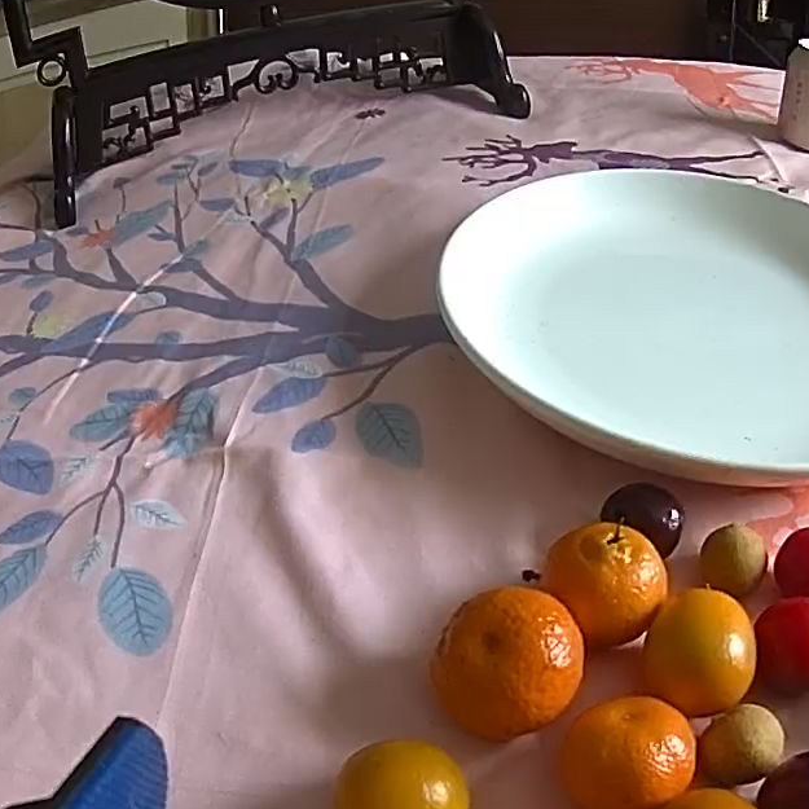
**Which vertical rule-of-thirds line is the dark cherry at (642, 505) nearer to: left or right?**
Right.

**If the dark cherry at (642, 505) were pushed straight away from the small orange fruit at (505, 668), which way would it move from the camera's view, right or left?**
Right.

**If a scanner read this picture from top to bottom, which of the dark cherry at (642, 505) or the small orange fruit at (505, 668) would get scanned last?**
The small orange fruit.

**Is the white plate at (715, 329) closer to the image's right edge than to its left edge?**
Yes.

